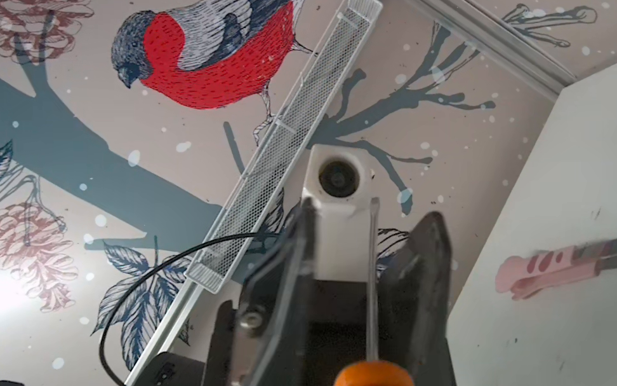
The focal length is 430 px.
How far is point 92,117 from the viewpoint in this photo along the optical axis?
0.730 metres

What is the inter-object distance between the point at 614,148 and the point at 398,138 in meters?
0.340

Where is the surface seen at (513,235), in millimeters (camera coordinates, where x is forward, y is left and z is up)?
(558, -287, -55)

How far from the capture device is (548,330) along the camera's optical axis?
0.393 m

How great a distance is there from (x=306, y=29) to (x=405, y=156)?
0.844 ft

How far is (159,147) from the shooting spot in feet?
2.381

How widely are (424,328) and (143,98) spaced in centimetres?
69.2

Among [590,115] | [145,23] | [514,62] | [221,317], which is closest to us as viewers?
[221,317]

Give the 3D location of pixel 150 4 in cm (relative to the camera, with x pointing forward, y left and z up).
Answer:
(72.8, 24.2, 28.0)

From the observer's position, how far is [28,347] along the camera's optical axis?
2.386 ft

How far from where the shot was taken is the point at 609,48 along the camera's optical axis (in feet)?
1.807

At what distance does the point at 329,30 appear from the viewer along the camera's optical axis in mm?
659

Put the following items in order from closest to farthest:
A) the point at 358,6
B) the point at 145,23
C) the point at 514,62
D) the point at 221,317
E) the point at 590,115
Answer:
1. the point at 221,317
2. the point at 590,115
3. the point at 358,6
4. the point at 514,62
5. the point at 145,23

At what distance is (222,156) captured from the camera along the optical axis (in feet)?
2.369

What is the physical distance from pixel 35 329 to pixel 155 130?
1.093 feet

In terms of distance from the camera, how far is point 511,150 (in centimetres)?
69.9

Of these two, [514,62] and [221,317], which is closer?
[221,317]

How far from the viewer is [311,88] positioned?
666 millimetres

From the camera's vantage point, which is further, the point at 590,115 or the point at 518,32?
the point at 518,32

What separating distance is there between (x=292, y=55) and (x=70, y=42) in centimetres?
34.0

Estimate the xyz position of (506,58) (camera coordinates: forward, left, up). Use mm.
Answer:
(688, -342, 216)

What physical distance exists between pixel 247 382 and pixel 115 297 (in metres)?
0.659

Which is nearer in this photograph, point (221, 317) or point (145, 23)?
point (221, 317)
